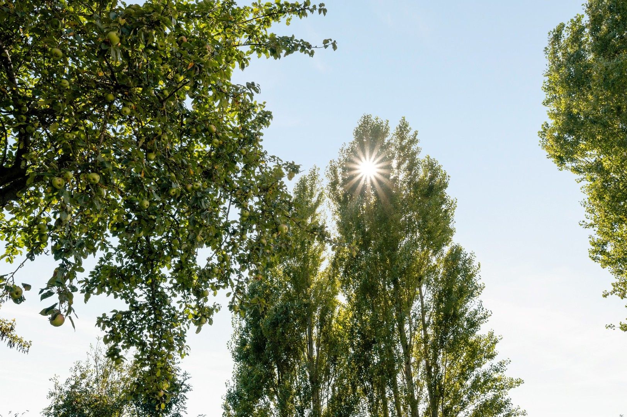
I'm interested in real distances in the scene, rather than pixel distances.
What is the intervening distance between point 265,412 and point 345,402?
281 centimetres

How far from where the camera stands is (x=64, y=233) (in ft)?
12.4

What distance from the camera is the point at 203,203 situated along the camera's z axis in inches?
127

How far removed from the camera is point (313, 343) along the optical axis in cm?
1382

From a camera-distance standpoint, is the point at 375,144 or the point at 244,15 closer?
the point at 244,15

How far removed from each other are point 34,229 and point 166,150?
1729mm

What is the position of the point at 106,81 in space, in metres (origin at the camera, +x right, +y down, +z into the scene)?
(-1.87, -1.15, 3.40)

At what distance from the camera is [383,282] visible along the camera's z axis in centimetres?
1352

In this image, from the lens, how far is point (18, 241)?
6000 millimetres

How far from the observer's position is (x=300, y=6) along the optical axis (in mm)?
4281

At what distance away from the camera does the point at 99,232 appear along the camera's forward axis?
14.9 ft

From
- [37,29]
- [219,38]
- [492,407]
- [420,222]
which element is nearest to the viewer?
[37,29]

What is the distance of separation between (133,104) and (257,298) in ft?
7.56

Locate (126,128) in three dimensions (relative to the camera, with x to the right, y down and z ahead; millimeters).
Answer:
(-2690, -1155, 5418)

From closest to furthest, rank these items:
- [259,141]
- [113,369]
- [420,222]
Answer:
1. [259,141]
2. [420,222]
3. [113,369]

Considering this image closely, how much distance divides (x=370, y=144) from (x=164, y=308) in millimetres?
13408

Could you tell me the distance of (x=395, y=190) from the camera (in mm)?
15031

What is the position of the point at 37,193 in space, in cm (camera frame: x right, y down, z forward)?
(-286, -15, 389)

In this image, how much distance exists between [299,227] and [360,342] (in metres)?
9.67

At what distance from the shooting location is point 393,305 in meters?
13.1

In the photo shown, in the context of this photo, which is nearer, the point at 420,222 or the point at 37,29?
the point at 37,29

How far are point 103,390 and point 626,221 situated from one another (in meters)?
32.1

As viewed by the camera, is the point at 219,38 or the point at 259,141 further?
the point at 219,38
